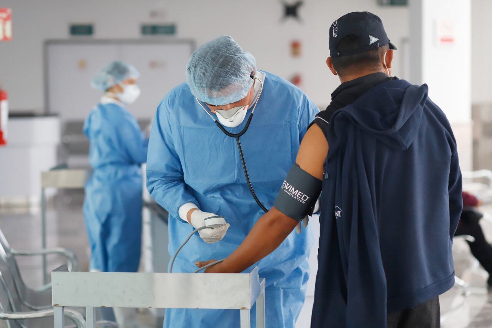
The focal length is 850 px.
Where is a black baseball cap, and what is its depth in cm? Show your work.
Location: (360, 29)
Edge pixels: (329, 34), (385, 31)
Apparent size = √((385 − 329)² + (34 − 31)²) = 56 px
True size ≈ 17.7 cm
Depth = focal length × true size / apparent size = 850 × 17.7 / 56 = 268.7 cm
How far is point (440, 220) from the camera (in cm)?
274.0
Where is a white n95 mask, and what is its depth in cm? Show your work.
Location: (232, 115)
Edge pixels: (218, 119), (247, 112)
Apparent size = √((247 − 218)² + (119 − 112)²) = 30 px
True size ≈ 11.1 cm
Depth = focal length × true size / apparent size = 850 × 11.1 / 30 = 314.5 cm
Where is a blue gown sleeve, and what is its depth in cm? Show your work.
Location: (165, 165)
Edge pixels: (161, 102), (173, 216)
Apparent size = √((173 − 161)² + (216 − 102)²) = 115 px
True size ≈ 44.9 cm
Depth = focal length × true size / apparent size = 850 × 44.9 / 115 = 331.9 cm
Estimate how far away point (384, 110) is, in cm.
263.9
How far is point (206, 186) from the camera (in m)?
3.249
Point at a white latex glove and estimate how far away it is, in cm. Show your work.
Location: (207, 231)
Edge pixels: (191, 213), (221, 238)
Apparent size = √((221 − 191)² + (238 − 213)²) = 39 px
True size ≈ 14.5 cm
Depth = focal length × true size / apparent size = 850 × 14.5 / 39 = 316.0 cm
